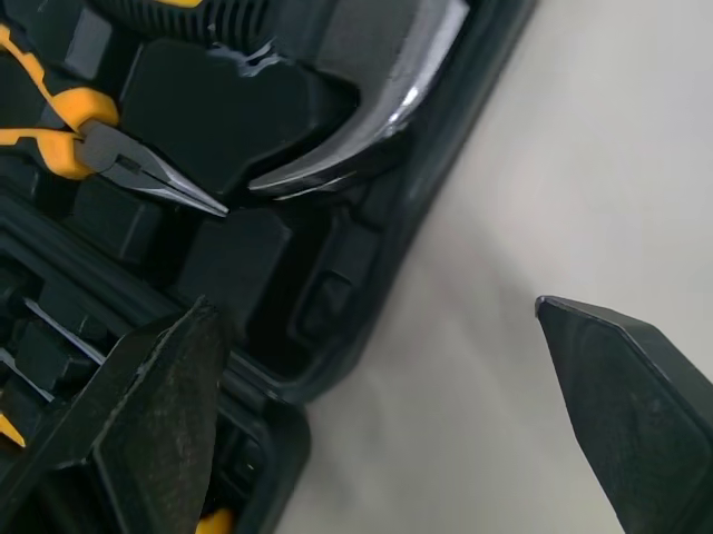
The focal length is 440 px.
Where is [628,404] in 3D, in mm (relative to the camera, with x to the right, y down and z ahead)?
(43, 22, 69)

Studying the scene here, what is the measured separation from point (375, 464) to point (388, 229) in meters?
0.08

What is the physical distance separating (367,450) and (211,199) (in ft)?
0.31

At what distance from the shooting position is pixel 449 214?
13.9 centimetres

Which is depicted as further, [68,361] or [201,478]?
[68,361]

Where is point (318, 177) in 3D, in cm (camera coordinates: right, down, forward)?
(-1.1, -2.5, 12.6)

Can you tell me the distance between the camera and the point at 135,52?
0.17 m

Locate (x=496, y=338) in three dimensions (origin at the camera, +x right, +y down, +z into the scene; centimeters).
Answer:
(4.1, 2.1, 13.0)

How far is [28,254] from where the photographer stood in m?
0.17

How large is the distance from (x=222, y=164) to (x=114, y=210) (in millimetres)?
49

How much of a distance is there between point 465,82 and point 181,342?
0.308 ft

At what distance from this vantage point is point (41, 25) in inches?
6.70

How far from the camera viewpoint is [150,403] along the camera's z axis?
62 mm

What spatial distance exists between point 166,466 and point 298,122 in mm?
94

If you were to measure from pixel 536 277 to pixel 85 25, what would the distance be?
0.18 meters

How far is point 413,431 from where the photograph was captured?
0.452ft

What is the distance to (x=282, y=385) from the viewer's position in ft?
0.41

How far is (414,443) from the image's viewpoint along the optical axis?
13.7cm

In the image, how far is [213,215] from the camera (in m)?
0.14

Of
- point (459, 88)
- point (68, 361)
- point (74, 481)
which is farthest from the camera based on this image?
point (68, 361)

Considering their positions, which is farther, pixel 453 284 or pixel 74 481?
pixel 453 284

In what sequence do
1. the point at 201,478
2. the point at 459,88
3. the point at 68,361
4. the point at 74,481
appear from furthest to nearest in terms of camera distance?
the point at 68,361
the point at 459,88
the point at 201,478
the point at 74,481

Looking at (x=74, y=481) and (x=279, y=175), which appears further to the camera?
(x=279, y=175)
